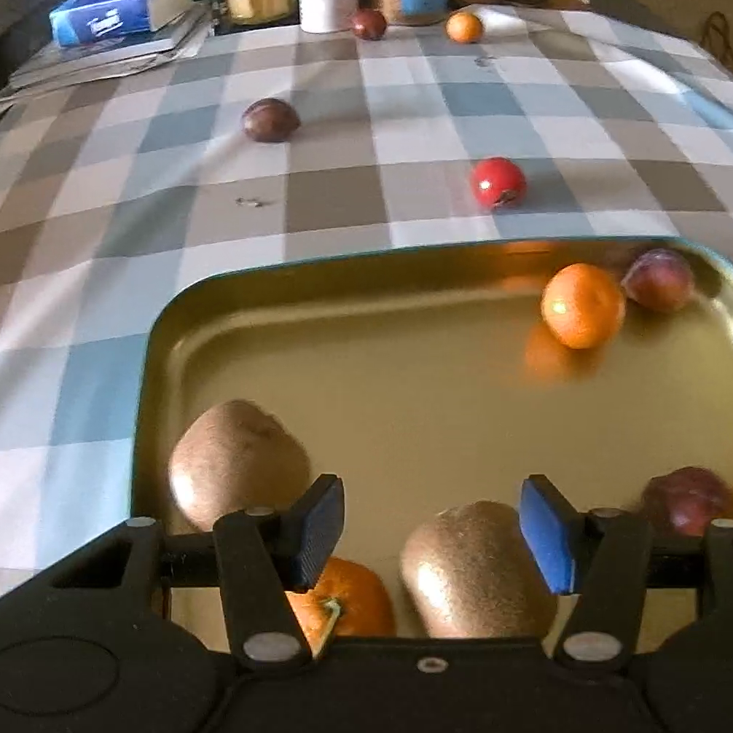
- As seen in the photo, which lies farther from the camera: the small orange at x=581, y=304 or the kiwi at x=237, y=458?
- The small orange.
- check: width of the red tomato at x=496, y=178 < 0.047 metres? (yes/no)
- Yes.
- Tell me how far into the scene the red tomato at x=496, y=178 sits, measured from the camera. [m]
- 0.31 metres.
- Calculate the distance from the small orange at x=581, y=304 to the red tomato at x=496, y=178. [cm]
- 11 centimetres.
